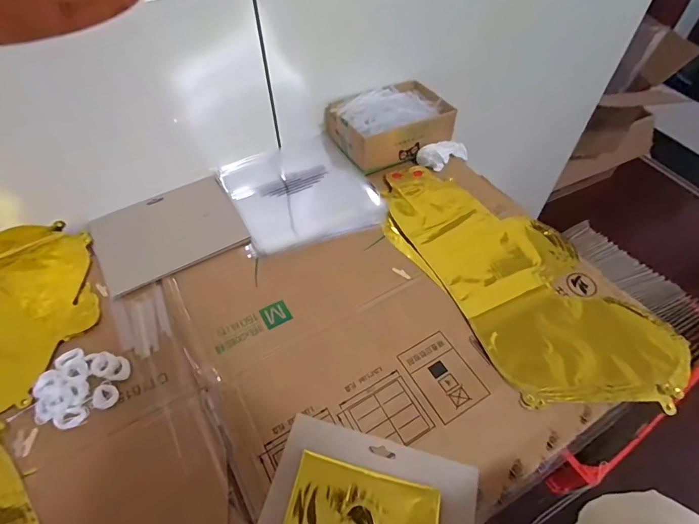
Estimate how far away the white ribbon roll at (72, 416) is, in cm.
41.9
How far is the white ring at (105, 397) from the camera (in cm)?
42.9
